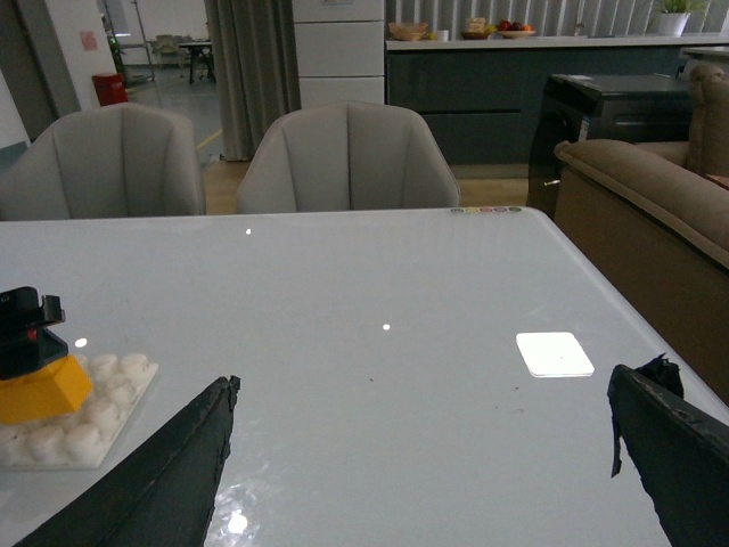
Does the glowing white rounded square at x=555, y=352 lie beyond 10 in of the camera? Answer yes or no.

Yes.

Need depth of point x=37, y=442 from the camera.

The camera is 37.4 cm from point x=37, y=442.

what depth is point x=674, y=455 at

Its depth is about 8.0 cm.

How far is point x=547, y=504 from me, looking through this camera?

Estimated at 35.8 cm.

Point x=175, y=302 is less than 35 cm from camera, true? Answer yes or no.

No.

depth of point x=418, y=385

Somewhere near 47.8 cm.

